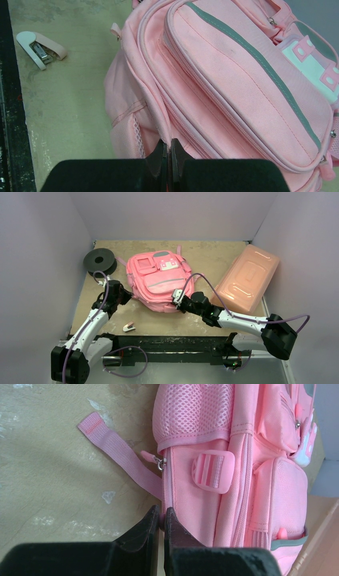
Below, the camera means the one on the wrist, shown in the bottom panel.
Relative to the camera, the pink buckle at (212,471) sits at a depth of 14 cm.
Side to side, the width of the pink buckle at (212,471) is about 4 cm.
